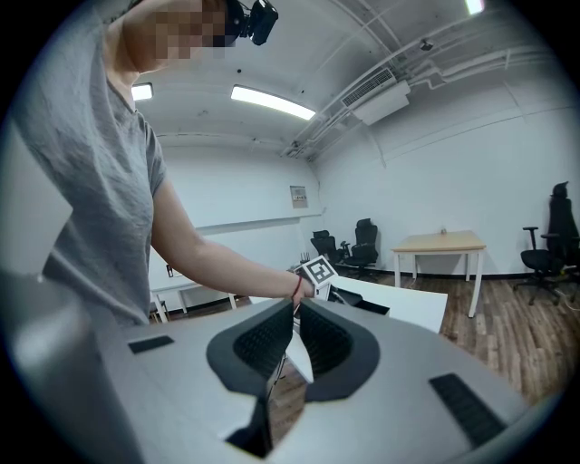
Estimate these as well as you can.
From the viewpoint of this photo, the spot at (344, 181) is 269.7 cm away.
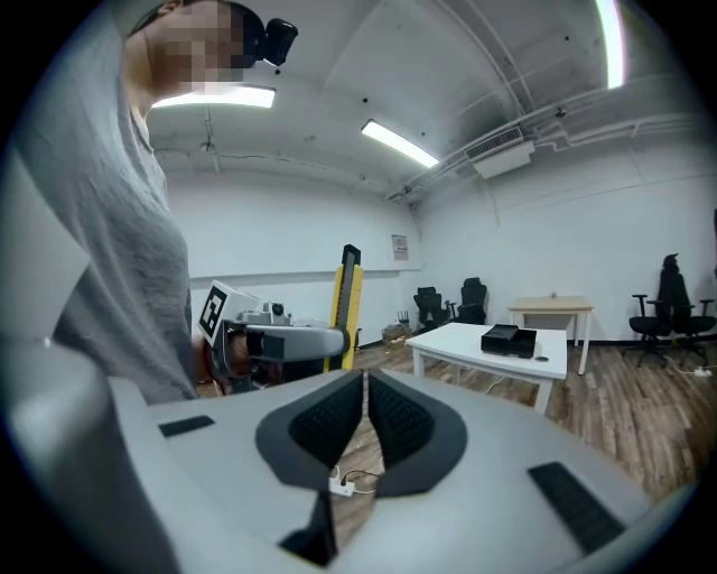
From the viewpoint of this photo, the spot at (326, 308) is 253.4 cm away.
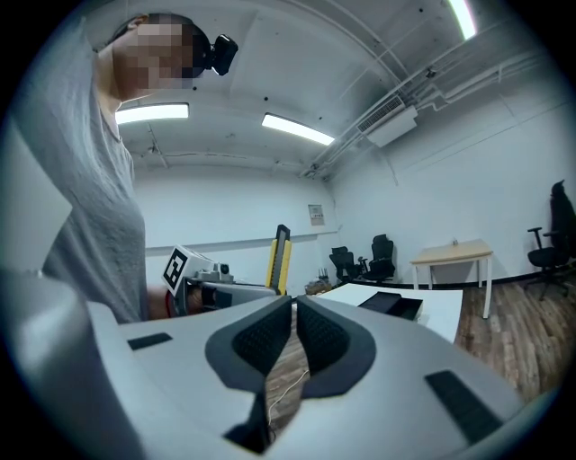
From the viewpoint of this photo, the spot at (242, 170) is 262.9 cm away.
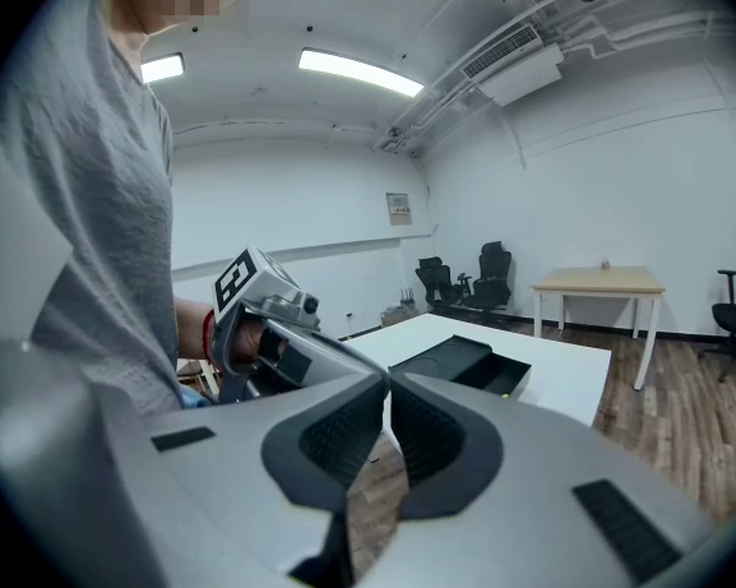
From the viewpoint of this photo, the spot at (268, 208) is 208.3 cm away.
